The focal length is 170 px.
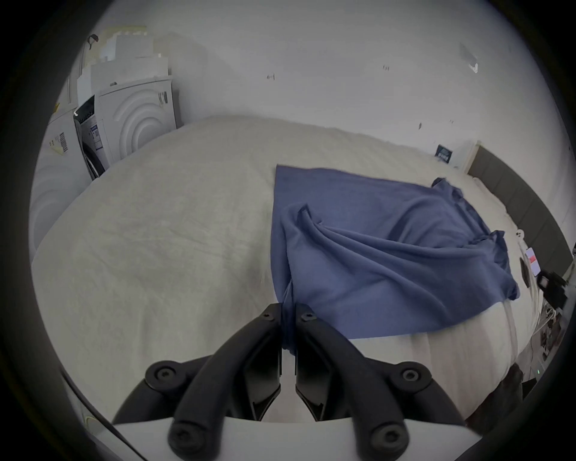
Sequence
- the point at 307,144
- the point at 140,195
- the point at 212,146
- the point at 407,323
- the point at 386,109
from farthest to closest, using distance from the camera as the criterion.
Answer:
the point at 386,109 → the point at 307,144 → the point at 212,146 → the point at 140,195 → the point at 407,323

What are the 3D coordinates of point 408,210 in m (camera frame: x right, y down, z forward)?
(0.222, -0.038, 0.264)

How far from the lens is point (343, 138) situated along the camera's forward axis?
64.5cm

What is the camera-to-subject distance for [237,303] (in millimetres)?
168

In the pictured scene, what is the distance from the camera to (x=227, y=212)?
0.258 metres

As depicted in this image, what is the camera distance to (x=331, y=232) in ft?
0.710

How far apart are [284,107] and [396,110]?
0.691 metres

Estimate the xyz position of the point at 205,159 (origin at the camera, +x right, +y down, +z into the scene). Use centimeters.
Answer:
(-21.2, -18.4, 38.2)

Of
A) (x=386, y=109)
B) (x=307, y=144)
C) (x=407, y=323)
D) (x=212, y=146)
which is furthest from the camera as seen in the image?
(x=386, y=109)

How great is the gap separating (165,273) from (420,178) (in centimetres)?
73.8

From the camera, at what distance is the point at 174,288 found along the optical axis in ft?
0.545

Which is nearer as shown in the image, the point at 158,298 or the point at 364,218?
the point at 158,298

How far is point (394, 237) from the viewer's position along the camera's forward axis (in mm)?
231

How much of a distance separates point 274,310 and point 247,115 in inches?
43.84

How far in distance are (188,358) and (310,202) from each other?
27.0 cm

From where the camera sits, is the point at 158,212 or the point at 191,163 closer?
the point at 158,212

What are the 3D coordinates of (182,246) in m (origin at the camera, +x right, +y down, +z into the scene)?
(-0.147, 0.021, 0.208)

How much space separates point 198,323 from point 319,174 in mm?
333

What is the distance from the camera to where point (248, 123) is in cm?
68.3

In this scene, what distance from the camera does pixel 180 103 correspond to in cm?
78.1

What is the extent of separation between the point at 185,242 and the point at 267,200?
0.148m

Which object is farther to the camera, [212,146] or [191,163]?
[212,146]

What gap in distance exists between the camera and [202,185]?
11.91 inches
